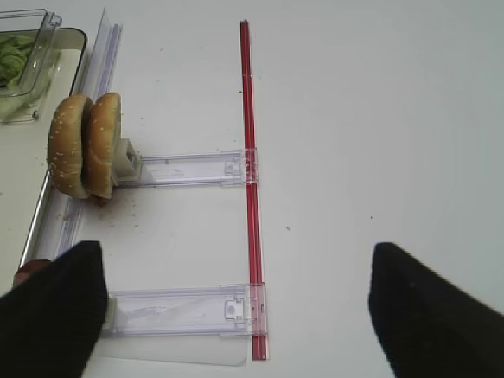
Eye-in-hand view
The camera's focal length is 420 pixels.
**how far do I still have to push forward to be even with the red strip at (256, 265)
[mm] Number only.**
194

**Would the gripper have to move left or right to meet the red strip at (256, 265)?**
right

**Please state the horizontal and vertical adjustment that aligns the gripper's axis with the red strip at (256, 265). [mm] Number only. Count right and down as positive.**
(16, 138)

